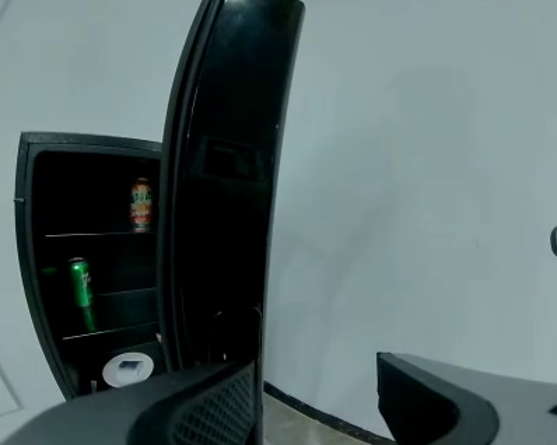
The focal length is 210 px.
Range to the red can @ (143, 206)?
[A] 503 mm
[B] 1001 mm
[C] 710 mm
A
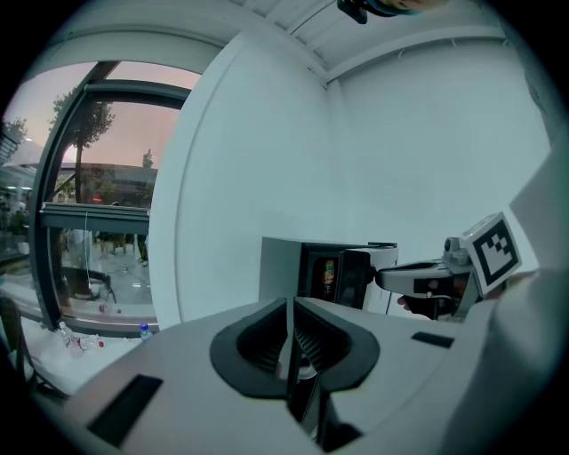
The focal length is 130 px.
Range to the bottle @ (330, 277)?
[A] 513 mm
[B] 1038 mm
A
